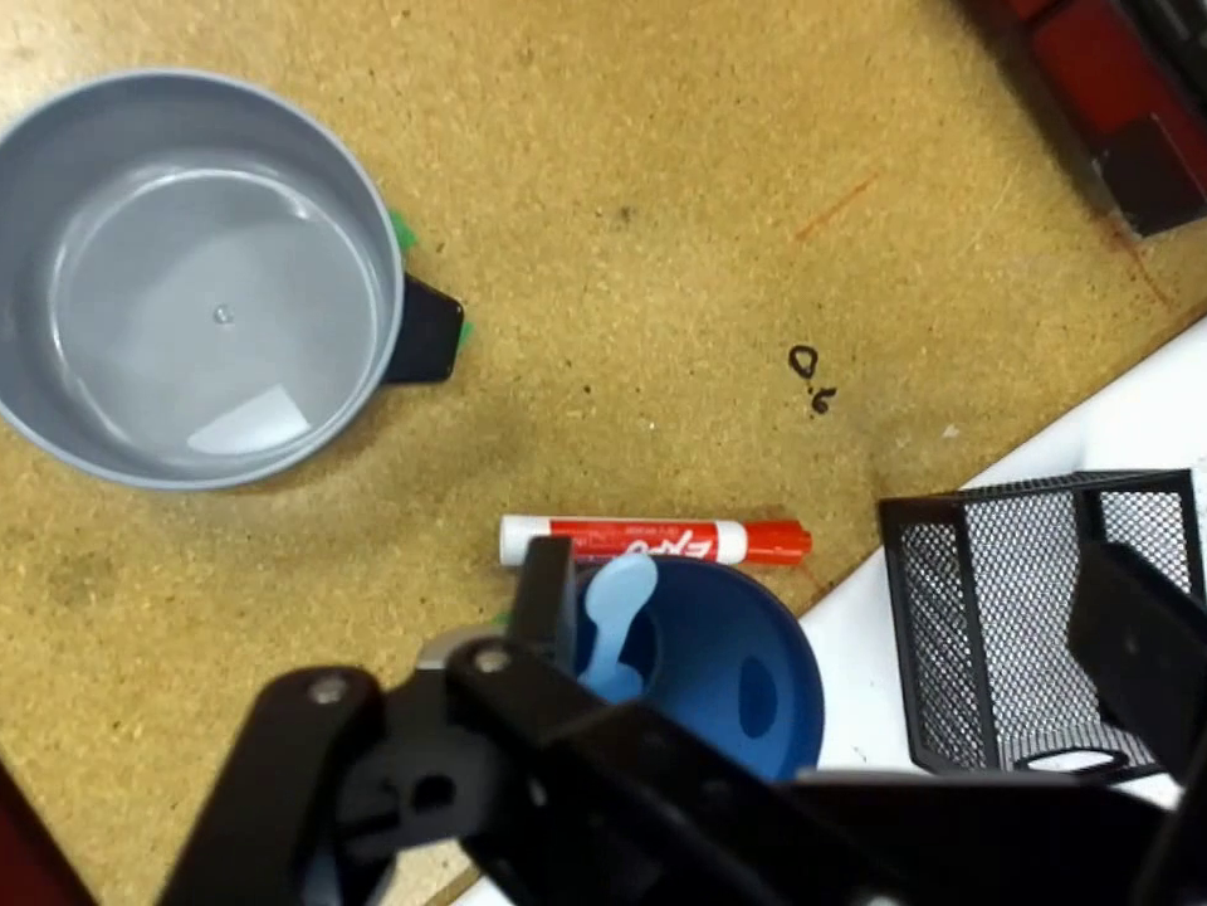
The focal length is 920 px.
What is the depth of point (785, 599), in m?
0.367
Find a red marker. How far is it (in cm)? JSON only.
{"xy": [727, 542], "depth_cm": 34.6}
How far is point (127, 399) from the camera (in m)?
0.306
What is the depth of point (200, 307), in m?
0.314
